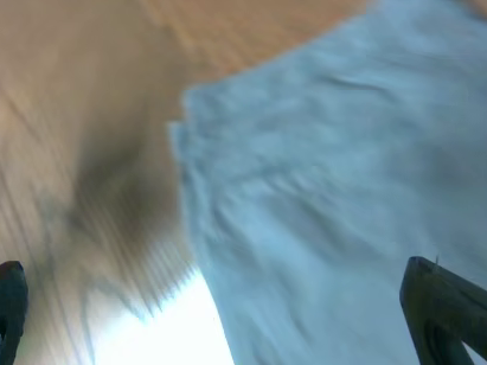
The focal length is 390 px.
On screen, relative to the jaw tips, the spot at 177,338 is lower.
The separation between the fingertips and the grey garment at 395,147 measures 0.218 metres.
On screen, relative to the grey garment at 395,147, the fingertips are lower.
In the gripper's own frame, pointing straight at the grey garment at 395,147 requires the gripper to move down.
